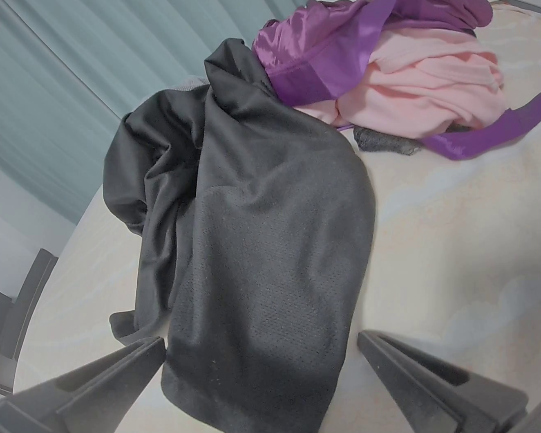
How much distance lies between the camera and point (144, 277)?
0.506 feet

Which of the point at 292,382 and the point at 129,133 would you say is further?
the point at 129,133

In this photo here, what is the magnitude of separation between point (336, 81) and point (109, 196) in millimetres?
239

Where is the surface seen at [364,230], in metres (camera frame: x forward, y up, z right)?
(0.105, -0.007, 0.049)

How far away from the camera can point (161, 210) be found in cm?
18.0

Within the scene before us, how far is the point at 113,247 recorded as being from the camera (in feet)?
1.00

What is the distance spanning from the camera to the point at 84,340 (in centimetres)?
19.4

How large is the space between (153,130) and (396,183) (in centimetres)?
22.9

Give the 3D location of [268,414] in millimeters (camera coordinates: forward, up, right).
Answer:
(68, -84, 1)

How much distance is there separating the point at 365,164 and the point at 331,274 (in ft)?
0.28

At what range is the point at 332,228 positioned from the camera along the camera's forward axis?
106 mm

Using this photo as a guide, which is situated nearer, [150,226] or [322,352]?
[322,352]

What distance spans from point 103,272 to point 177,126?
0.849ft

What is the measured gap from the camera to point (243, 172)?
0.471 ft

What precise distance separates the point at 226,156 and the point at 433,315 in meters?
0.16

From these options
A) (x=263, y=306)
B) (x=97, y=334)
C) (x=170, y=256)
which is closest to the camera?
(x=263, y=306)

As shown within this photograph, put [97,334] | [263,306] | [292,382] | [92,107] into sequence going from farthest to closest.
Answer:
[92,107] > [97,334] > [263,306] > [292,382]

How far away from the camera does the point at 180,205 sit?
18.8cm

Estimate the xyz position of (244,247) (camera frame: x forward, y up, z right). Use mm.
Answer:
(114, -17, -14)

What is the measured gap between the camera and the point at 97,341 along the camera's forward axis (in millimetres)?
178

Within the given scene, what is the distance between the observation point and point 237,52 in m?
0.20

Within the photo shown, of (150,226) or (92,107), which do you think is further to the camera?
(92,107)

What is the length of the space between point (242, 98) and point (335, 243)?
0.497 ft
